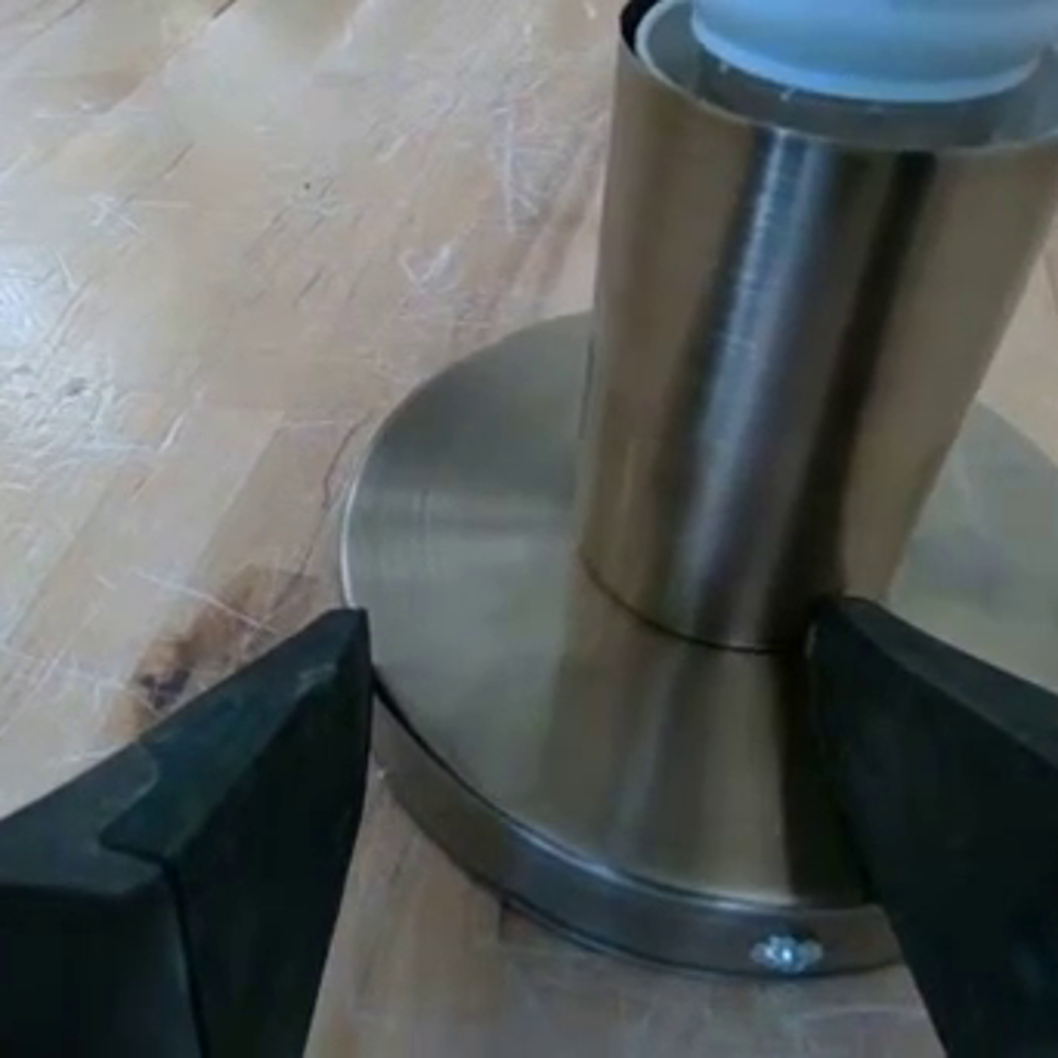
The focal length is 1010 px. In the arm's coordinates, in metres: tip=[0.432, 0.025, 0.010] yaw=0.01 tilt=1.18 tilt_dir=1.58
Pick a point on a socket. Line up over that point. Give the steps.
Socket: pixel (833, 375)
Spot straight below the gripper: (596, 676)
Error right in the image ≈ 0.017 m
Error up in the image ≈ 0.004 m
Image right, in the arm's axes = (cos(yaw), sin(yaw)) = (cos(0.01), sin(0.01)) = (1.000, 0.010)
Image up, in the arm's axes = (-sin(yaw), cos(yaw)) = (-0.010, 1.000)
Move = error right * image right + error up * image up = 0.017 * (1.000, 0.010) + 0.004 * (-0.010, 1.000) = (0.017, 0.004) m
New position = tip + move = (0.432, 0.025) + (0.017, 0.004) = (0.449, 0.029) m
Distance to move = sqrt(0.017^2 + 0.004^2) = 0.017 m
Lined up to begin with (within 0.02 m)? 0.017 < 0.02, so yes
